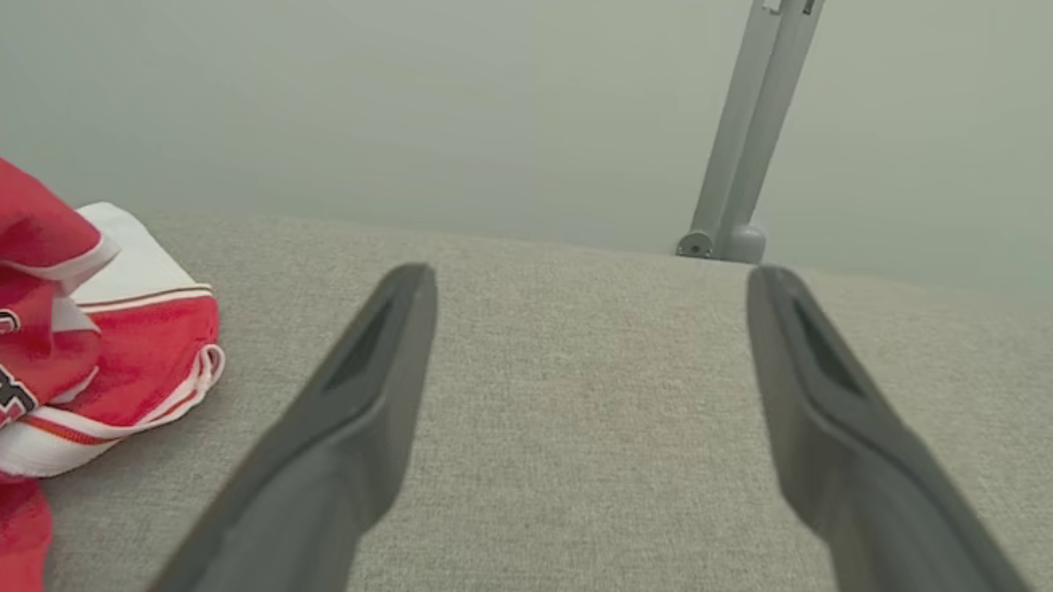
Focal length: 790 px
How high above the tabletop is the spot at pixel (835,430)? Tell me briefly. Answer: The spot at pixel (835,430) is 17.5 cm above the tabletop.
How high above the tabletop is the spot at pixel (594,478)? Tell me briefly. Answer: Measured up from the tabletop, the spot at pixel (594,478) is at 0.0 cm.
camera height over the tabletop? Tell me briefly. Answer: The camera is 22.6 cm above the tabletop.
